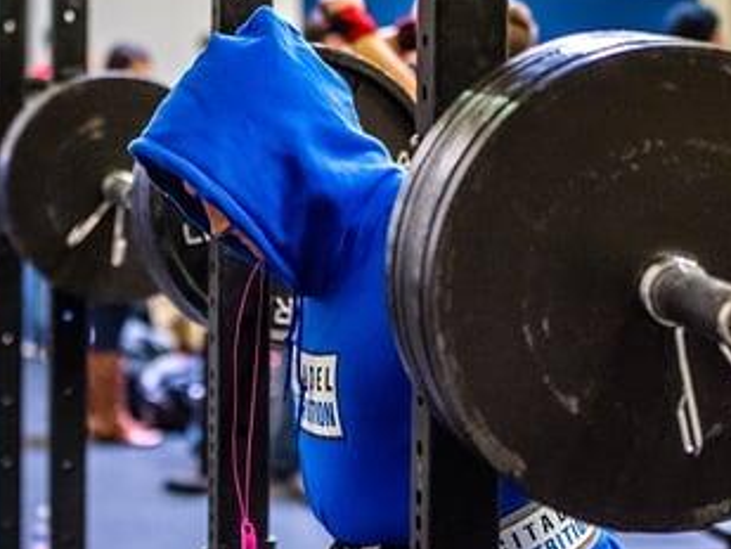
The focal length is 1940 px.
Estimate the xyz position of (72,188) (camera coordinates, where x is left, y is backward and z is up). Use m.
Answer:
(0.49, -3.23, 0.14)

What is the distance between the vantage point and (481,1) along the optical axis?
1503 millimetres

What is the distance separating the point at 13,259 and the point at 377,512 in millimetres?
2170

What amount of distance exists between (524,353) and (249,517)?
1.10 metres

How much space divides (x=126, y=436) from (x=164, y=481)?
0.83 m

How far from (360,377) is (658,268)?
0.55 meters

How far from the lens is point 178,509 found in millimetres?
6373

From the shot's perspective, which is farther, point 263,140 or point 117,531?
point 117,531

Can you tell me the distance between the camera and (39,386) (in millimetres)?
9740

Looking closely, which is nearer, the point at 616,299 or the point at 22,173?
the point at 616,299

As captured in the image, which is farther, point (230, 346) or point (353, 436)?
point (230, 346)

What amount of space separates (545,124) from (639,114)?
0.07m

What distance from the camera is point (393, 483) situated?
1878mm

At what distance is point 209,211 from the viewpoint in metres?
1.82

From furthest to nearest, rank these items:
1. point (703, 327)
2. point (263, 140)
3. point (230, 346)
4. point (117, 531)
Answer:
1. point (117, 531)
2. point (230, 346)
3. point (263, 140)
4. point (703, 327)

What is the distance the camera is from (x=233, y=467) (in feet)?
7.73

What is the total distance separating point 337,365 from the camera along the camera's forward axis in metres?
1.89

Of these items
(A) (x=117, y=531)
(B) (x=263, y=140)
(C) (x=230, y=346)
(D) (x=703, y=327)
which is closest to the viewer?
(D) (x=703, y=327)

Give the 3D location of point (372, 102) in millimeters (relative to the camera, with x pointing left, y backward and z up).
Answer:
(-9, -2536, 225)

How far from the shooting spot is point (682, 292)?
1.34 metres

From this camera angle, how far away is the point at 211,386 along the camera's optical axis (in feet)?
7.64

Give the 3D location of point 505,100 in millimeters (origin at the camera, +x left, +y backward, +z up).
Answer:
(-98, -1361, 122)
